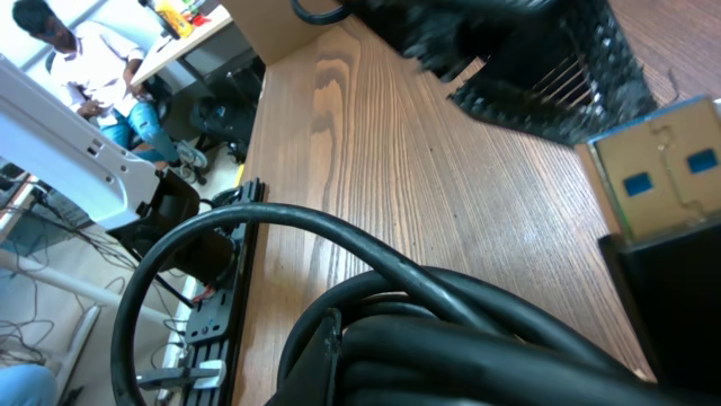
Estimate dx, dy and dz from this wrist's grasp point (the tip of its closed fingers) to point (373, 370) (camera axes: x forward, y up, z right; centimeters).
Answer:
(-2.6, 0.3, 0.3)

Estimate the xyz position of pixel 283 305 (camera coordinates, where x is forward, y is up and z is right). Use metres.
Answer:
(0.417, -0.117, -0.084)

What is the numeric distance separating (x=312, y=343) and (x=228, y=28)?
7.644ft

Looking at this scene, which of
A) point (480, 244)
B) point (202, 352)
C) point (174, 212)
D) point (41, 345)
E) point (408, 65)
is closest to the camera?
point (480, 244)

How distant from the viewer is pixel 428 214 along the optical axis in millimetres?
385

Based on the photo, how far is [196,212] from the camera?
404 mm

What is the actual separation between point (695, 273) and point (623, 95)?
2.78 inches

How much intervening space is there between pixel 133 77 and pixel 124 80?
5.2cm

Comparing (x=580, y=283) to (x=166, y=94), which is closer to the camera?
(x=580, y=283)

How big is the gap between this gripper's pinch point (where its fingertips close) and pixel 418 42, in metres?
0.112

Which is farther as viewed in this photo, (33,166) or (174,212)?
(174,212)

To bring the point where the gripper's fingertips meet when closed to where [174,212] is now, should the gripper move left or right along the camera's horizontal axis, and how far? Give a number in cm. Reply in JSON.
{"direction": "left", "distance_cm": 18.9}

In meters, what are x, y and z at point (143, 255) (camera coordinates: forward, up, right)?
(0.362, -0.053, -0.212)

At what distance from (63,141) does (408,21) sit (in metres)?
0.307

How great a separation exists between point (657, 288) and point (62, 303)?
274.1 centimetres

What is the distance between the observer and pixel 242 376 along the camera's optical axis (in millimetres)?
390

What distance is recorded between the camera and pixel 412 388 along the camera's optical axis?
6.5cm

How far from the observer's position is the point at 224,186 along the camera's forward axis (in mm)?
2195

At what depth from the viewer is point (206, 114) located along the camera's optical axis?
2.057 meters

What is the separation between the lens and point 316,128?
0.591m

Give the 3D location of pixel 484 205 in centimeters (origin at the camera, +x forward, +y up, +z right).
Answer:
(35.7, -0.4, 12.5)

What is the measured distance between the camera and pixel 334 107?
1.962 ft

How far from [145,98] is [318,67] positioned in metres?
1.859

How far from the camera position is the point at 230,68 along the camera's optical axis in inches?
87.83

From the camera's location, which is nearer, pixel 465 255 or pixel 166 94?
pixel 465 255

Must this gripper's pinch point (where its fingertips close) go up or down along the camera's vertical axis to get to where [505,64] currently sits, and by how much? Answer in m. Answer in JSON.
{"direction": "up", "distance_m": 0.091}

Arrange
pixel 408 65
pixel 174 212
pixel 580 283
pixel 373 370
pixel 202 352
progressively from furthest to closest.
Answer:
pixel 408 65, pixel 202 352, pixel 174 212, pixel 580 283, pixel 373 370
